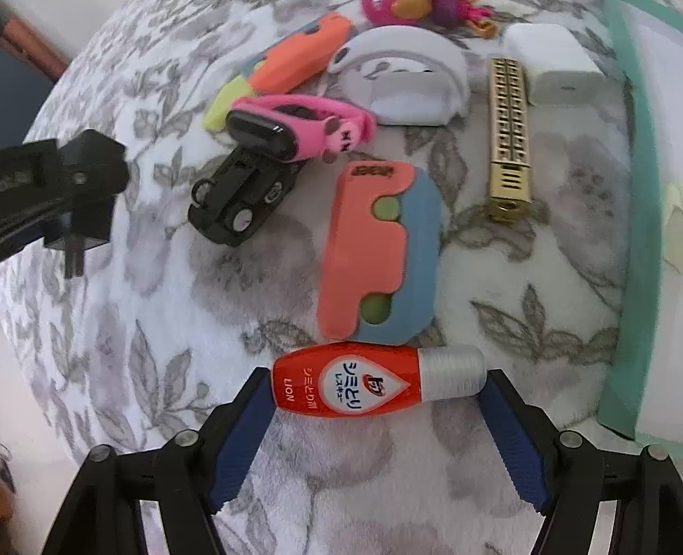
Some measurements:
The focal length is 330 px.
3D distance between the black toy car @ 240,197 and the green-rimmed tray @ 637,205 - 17.5 cm
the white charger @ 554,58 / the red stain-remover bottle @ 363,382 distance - 16.7 cm
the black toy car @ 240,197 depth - 13.5 cm
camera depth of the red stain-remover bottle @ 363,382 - 10.5 cm
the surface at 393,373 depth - 10.4 cm
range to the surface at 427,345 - 12.4 cm
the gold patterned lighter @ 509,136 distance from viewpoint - 11.2 cm
